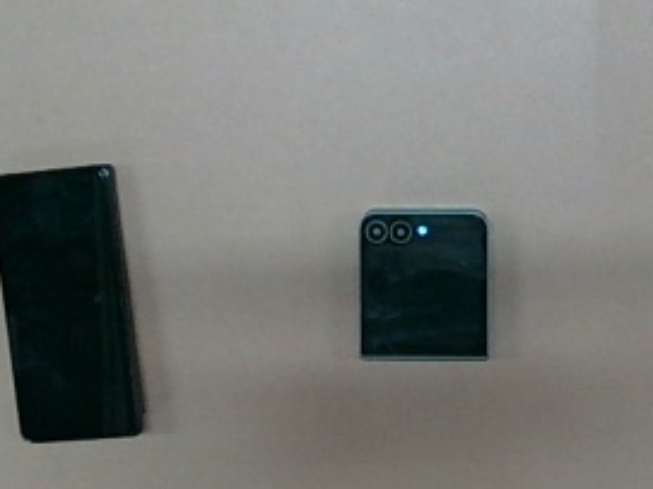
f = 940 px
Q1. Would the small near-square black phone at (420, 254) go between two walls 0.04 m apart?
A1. no

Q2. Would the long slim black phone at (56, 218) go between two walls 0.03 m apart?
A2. no

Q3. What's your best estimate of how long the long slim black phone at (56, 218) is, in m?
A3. roughly 0.156 m

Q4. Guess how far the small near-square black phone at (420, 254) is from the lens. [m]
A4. roughly 0.516 m

